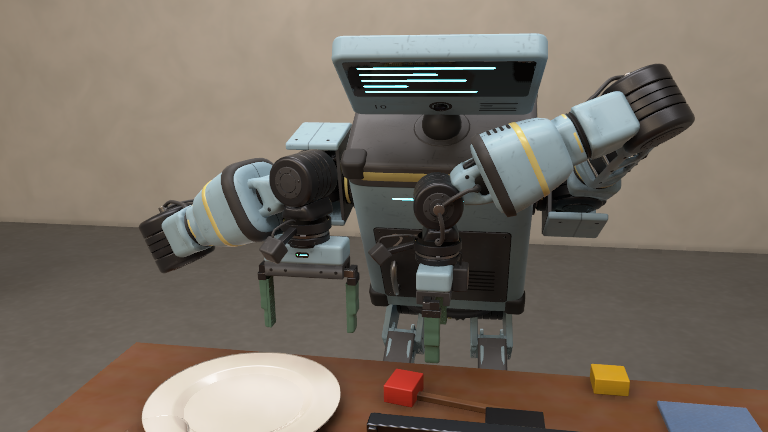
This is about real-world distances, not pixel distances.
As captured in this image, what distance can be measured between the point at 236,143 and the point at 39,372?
214.5 cm

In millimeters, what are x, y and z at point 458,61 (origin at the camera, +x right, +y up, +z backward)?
(106, 221, -899)

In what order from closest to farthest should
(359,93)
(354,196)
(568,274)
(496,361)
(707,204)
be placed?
(359,93), (354,196), (496,361), (568,274), (707,204)

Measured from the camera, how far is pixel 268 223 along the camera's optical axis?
0.866 metres

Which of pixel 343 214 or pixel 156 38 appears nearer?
pixel 343 214

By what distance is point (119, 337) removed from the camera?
2882 millimetres

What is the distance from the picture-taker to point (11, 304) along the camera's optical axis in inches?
128.69

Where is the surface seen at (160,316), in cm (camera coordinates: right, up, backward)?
(-110.3, -49.6, -310.3)

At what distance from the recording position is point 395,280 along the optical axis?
129.7cm

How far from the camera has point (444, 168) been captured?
1.075m

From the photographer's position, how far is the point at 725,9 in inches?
142.40

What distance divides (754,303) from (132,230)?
397.2cm

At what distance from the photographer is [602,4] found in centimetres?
372.2

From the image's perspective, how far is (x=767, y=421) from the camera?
34.28 inches

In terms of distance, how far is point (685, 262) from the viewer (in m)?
3.789

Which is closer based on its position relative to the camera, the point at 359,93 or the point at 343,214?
the point at 359,93

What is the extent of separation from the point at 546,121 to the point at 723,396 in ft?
1.636

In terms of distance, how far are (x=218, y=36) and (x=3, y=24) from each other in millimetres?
1603

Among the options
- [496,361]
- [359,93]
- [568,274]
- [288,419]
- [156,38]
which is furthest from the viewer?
[156,38]

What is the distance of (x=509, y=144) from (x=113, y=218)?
4.433 metres

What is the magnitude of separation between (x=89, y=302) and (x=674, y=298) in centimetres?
304.1

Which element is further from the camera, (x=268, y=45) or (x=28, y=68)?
(x=28, y=68)

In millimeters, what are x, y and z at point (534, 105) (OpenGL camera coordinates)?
(276, 202, -1153)
